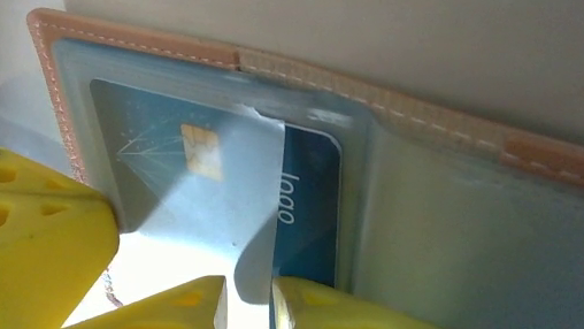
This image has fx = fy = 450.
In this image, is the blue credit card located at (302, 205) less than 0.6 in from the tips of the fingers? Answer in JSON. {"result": false}
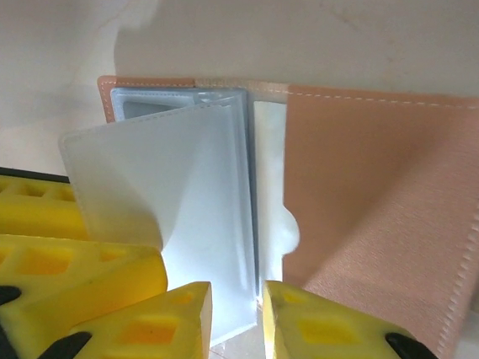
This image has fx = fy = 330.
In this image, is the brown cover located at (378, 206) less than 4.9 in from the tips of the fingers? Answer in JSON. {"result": true}
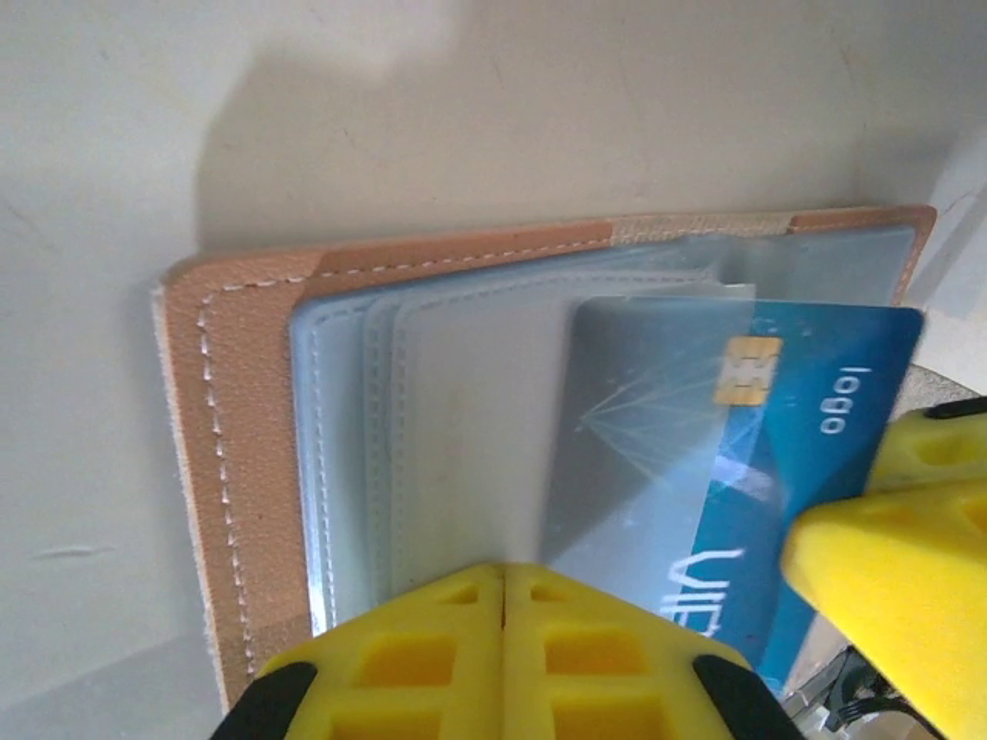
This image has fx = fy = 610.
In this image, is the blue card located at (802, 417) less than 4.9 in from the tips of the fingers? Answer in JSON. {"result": true}
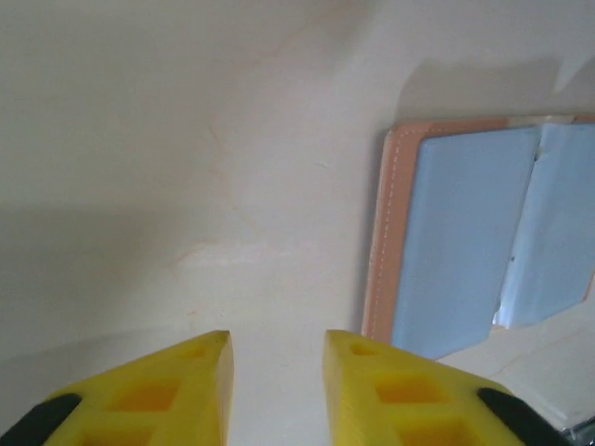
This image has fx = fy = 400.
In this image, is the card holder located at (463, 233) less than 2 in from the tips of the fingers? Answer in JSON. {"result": false}
